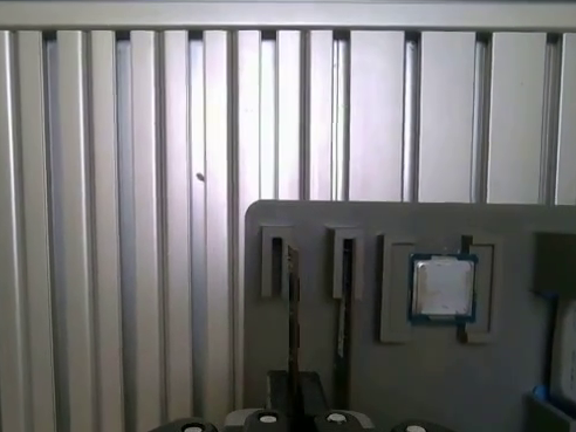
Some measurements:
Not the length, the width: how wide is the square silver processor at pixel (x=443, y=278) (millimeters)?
roughly 33 millimeters
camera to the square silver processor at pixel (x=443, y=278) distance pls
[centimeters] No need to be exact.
roughly 24 centimeters
